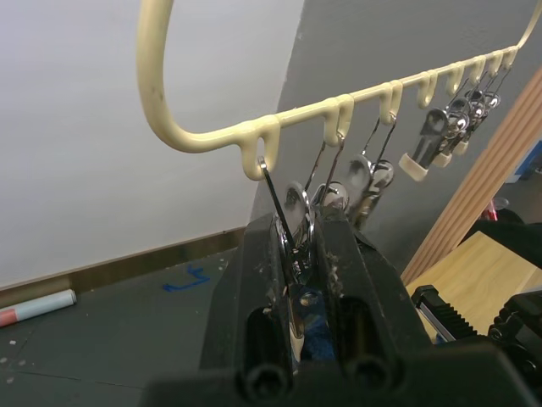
How far away does the spot at <370, 314> sit from the point where this was shot, in meters? Leave out the unit.
=> 0.062
Depth of the spot at <388, 291> from the viewer, in meters? Leave out the unit.
=> 0.069
Find the distance between the spot at <145, 52> and the camera. Report lengths in meters. Leave out the unit.
=> 0.080
I want to know how far the spot at <340, 235> is from the camera. Report lengths in meters. Leave out the unit.
=> 0.080
Estimate the camera's range to the spot at <474, 292>. Report lengths in meters. Leave out the unit.
=> 0.502
which is deeper the spot at <408, 332> or the spot at <498, 248>
=> spot at <498, 248>
